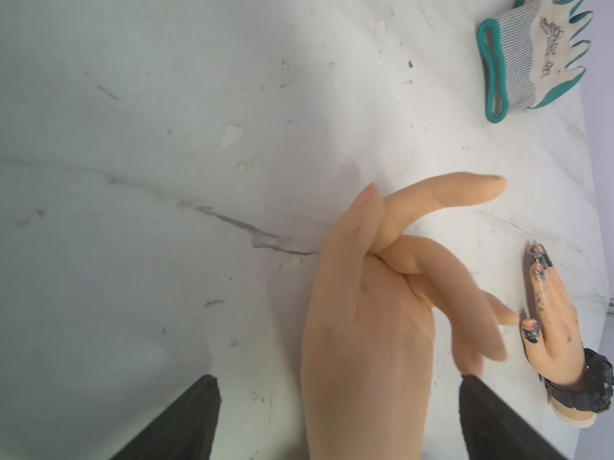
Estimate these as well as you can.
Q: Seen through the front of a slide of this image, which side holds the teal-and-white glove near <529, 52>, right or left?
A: right
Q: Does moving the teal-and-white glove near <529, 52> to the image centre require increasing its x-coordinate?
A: no
